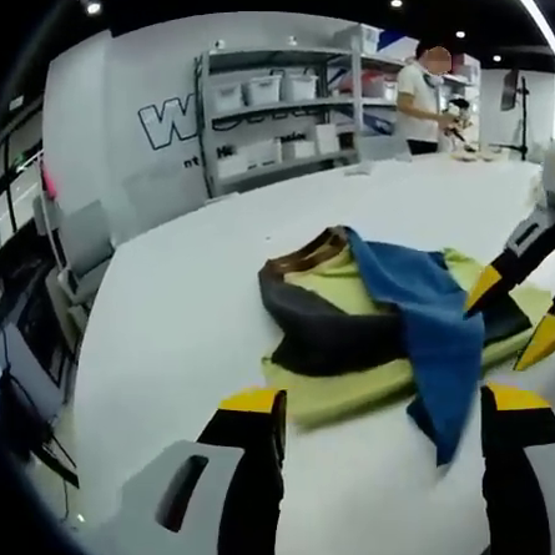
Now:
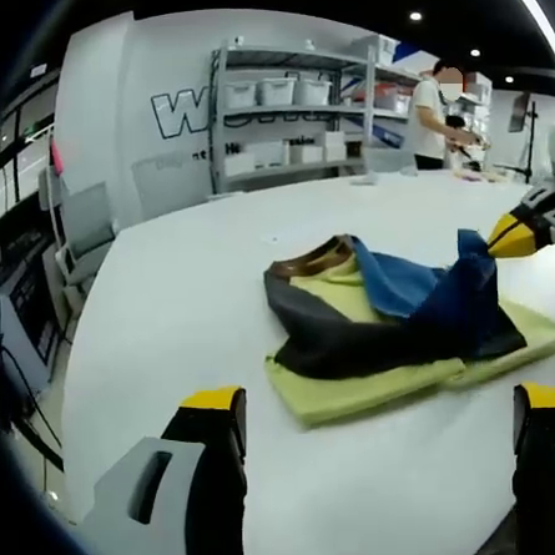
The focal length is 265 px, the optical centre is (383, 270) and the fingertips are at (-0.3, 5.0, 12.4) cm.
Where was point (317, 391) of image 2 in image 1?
[316, 390]
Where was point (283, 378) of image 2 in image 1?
[281, 379]
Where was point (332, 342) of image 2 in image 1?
[329, 337]
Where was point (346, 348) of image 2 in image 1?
[343, 343]
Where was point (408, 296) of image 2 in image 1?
[405, 283]
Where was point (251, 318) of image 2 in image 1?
[248, 320]
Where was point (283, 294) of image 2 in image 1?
[278, 293]
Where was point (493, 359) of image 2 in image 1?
[497, 343]
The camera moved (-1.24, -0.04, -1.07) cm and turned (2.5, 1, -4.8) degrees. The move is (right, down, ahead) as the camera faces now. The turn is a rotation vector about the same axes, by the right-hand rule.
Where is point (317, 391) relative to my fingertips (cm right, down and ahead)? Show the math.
Same point in image 1: (316, 390)
Lens distortion: significant, but it mostly cancels in the depth
With the camera's turn undone = (316, 390) rotated by (-2.5, -1, 4.8) degrees = (299, 398)
Disparity in x = 299 - 317 = -18 px
Pixels from centre = 299 - 383 = -84 px
Depth = (focal length * move right - pixels from centre * move ahead) / disparity = (265 * (-1.24) - (-84) * (-1.07)) / (-18) = (-328.6 - 89.88) / (-18) = -418.48 / (-18) = 23.2 cm
Right of the camera: about -6.4 cm
Down from the camera: about 11.8 cm
From the fingertips = (right, down, depth) - fingertips = (-6.4, 11.8, 23.2) - (-0.3, 5.0, 12.4) = (-6.1, 6.8, 10.8) cm
Between the fingers? no
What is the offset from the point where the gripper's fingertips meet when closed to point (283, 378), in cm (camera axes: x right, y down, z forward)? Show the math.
Same point in image 1: (281, 379)
Lens distortion: significant, but it mostly cancels in the depth
With the camera's turn undone = (281, 379) rotated by (-2.5, -1, 4.8) degrees = (264, 384)
Disparity in x = 264 - 283 = -19 px
Pixels from centre = 264 - 383 = -119 px
Depth = (focal length * move right - pixels from centre * move ahead) / disparity = (265 * (-1.24) - (-119) * (-1.07)) / (-19) = (-328.6 - 127.33) / (-19) = -455.93 / (-19) = 24.0 cm
Right of the camera: about -10.1 cm
Down from the camera: about 11.0 cm
From the fingertips = (right, down, depth) - fingertips = (-10.1, 11.0, 24.0) - (-0.3, 5.0, 12.4) = (-9.8, 6.0, 11.6) cm
Between the fingers? no
